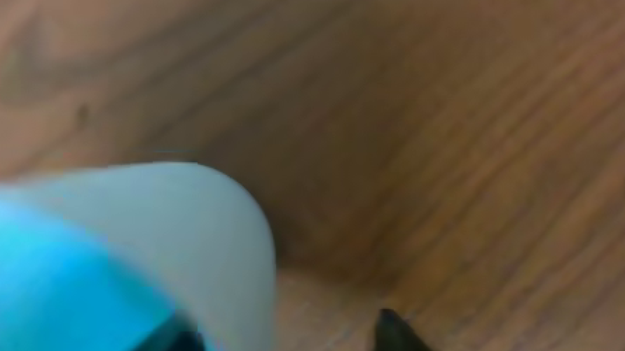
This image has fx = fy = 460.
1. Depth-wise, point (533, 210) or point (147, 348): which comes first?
Point (147, 348).
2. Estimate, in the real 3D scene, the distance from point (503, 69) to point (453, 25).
19 mm.
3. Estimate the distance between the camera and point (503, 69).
133 mm.
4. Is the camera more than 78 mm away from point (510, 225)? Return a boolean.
True
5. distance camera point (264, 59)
150 mm.
